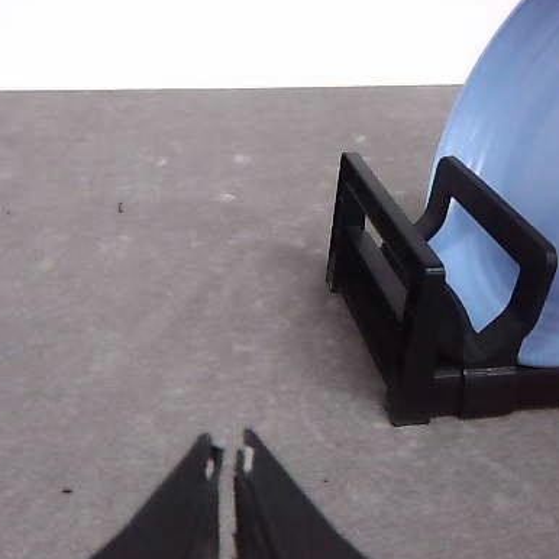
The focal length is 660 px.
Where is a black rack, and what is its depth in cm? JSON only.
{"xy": [445, 368], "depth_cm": 28.5}
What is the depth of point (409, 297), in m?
0.260
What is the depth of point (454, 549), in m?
0.235
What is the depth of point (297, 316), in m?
0.354
